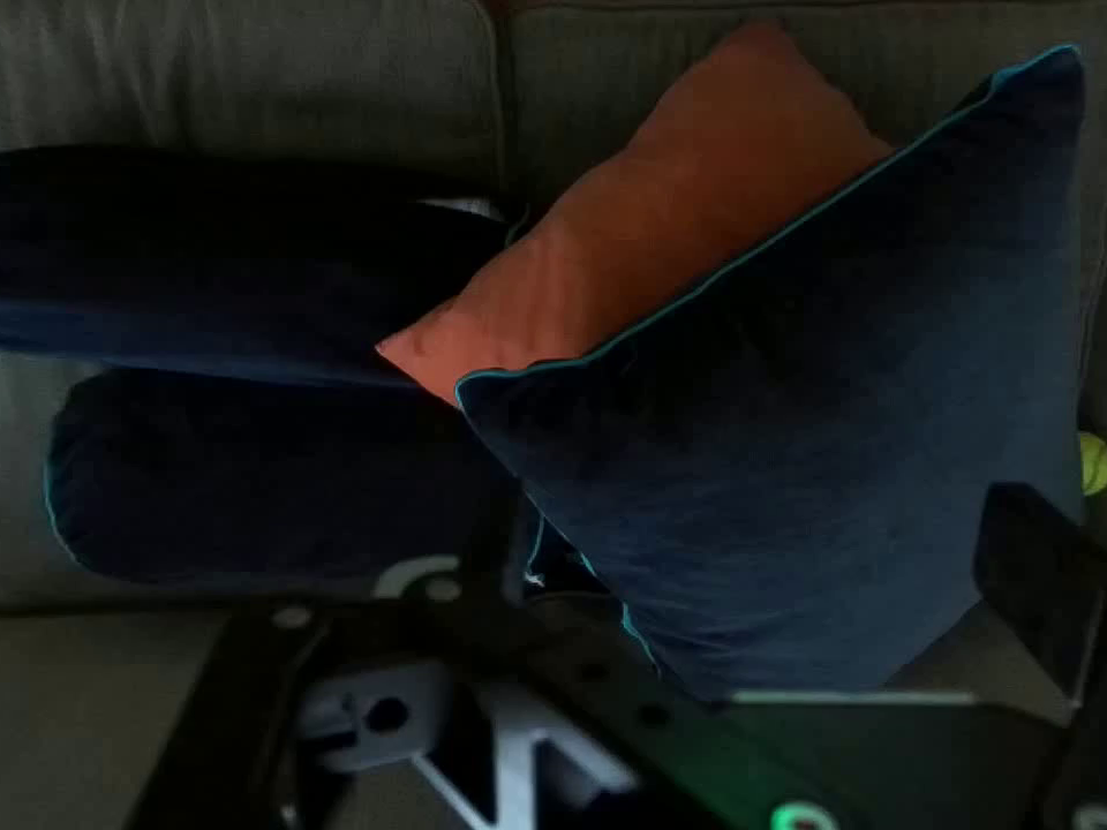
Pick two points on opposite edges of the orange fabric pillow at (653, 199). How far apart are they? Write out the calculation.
Real size ≈ 39.1 cm
Edges: (403, 370), (826, 82)
Size in pixels = √((826 − 403)² + (370 − 82)²) = 512 px
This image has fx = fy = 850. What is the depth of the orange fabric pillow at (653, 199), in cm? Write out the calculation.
Distance = focal length × real size / size in pixels = 850 × 39.1 / 512 = 64.9 cm
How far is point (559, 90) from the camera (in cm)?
70.2
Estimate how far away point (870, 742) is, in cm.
9.0
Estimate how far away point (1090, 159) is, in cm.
72.5
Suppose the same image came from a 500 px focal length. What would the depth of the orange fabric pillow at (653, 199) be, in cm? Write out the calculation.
Distance = focal length × real size / size in pixels = 500 × 39.1 / 512 = 38.2 cm
